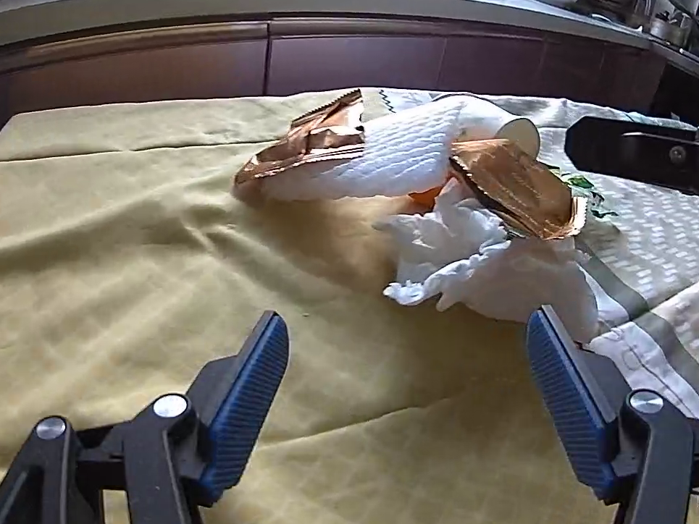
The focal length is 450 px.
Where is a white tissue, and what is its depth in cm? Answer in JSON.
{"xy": [457, 254], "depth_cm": 20.1}
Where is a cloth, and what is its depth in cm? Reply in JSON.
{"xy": [408, 519], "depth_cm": 12.5}
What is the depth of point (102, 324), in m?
0.157
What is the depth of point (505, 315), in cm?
20.7
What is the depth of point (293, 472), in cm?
13.1
